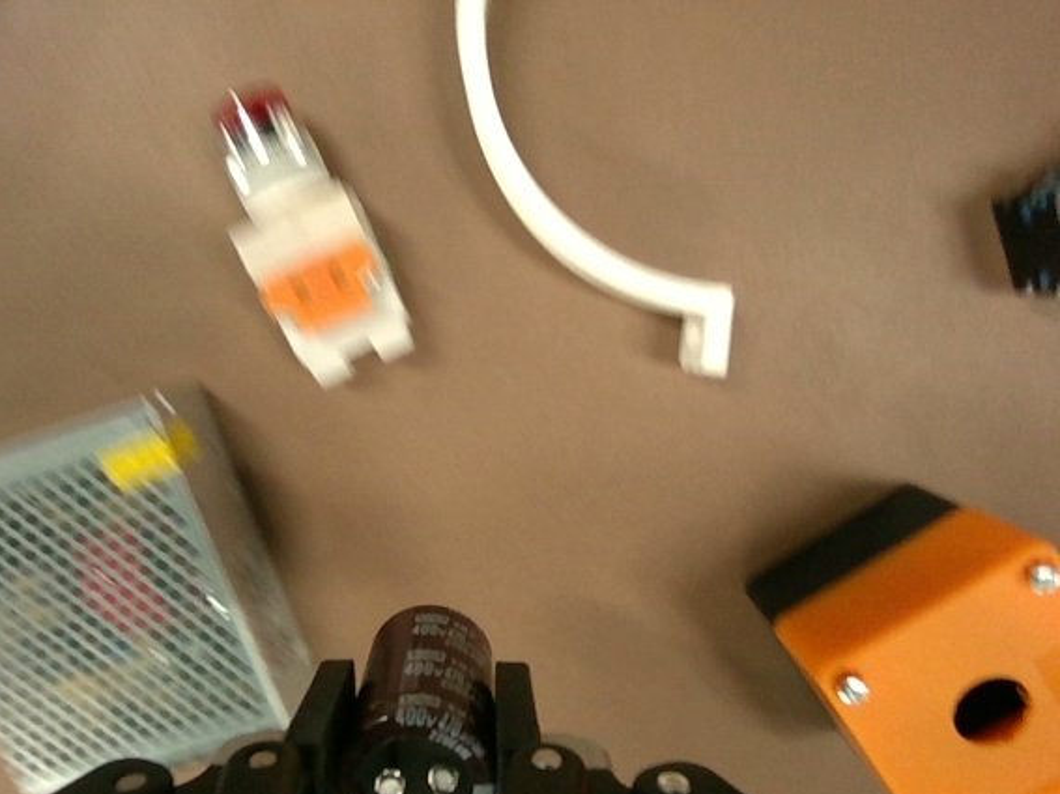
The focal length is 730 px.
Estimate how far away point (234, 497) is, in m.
0.24
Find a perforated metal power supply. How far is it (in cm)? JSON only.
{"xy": [90, 581], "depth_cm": 22.1}
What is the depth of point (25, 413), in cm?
25.0
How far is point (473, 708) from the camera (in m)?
0.14
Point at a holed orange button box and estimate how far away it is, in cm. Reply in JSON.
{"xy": [948, 673], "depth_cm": 18.8}
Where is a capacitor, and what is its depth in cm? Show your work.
Location: (417, 720)
Opposite edges: (358, 724), (494, 724)
Size in pixels = 494 - 358 = 136 px
Actual size: about 2.5 cm
Distance = focal length * actual size / size in pixels = 730 * 2.5 / 136 = 13.4 cm
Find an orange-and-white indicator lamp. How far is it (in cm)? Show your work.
Location: (315, 281)
Opposite edges: (241, 259), (360, 203)
Size in pixels = sqrt((360 - 241)^2 + (259 - 203)^2) = 132 px
Actual size: about 3.7 cm
Distance = focal length * actual size / size in pixels = 730 * 3.7 / 132 = 20.5 cm
